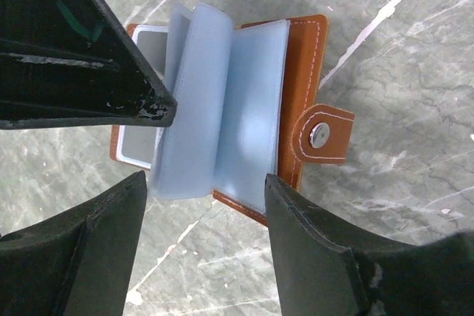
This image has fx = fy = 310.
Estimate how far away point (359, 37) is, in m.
0.161
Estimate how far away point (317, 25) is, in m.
0.137
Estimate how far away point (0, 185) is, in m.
0.344
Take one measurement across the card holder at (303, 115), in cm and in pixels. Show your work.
True span: about 9.6 cm
Opposite edges: (240, 211), (327, 33)
Span in pixels = sqrt((327 - 240)^2 + (211 - 33)^2) = 198 px
